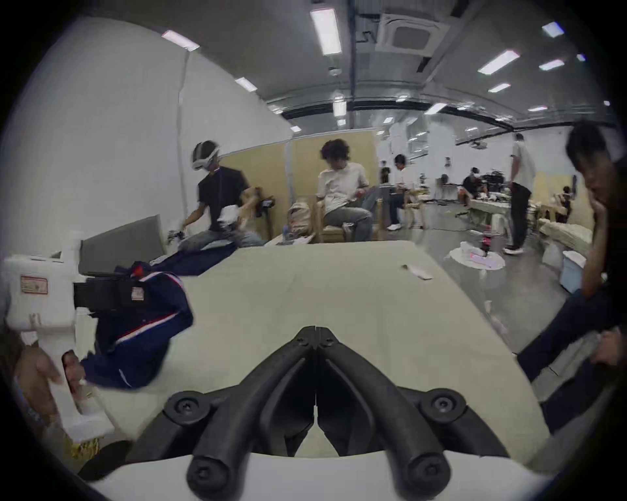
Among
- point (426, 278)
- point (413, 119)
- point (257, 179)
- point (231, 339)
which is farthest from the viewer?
point (413, 119)

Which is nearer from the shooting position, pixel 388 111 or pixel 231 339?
pixel 231 339

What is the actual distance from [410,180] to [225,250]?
114.61 inches

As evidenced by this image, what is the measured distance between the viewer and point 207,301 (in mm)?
599

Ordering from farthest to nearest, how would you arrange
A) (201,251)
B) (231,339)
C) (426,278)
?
(201,251) → (426,278) → (231,339)

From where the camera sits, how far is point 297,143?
186.6 centimetres

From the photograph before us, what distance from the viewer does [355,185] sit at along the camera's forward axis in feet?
5.532

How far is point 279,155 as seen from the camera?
6.363 feet

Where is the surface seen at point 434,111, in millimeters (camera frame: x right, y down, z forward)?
(4297, -4954, 4392)

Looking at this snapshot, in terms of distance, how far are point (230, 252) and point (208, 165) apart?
727mm

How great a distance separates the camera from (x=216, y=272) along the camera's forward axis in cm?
86.4

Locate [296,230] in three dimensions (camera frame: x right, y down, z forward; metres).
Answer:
(-0.181, -0.214, 1.914)

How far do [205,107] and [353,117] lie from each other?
600.5cm

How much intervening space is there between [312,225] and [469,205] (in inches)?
139.23

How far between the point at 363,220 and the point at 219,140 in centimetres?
231.5

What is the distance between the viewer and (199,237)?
1.447 meters

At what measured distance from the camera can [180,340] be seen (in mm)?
402

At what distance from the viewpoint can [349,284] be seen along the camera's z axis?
634 millimetres

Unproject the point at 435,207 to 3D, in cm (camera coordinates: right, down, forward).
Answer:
(405.2, -142.0, 520.2)

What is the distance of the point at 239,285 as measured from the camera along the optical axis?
705 mm

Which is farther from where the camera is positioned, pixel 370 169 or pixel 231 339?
pixel 370 169

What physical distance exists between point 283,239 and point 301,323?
147.6 cm

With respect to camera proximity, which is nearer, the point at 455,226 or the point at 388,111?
the point at 455,226
